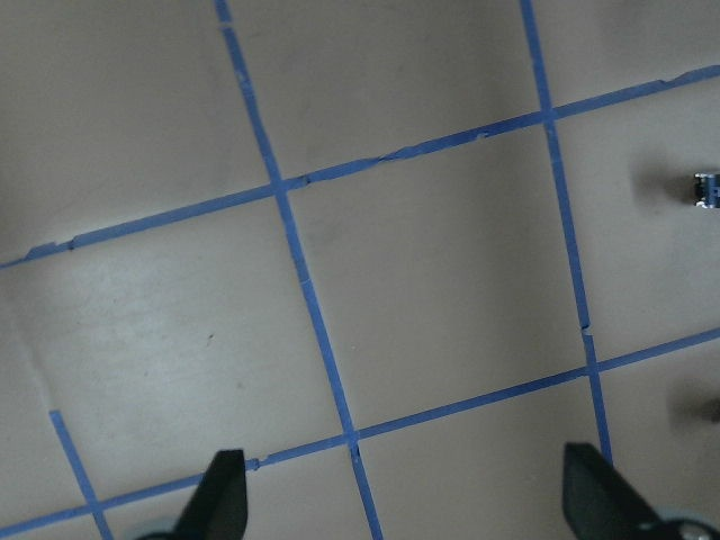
sensor-to-pixel 221,236 distance - 44.6 centimeters
depth reading for pixel 161,381 - 46.8 centimeters
pixel 158,470 depth value - 48.5 centimeters
camera-to-pixel 158,279 distance - 44.9 centimeters
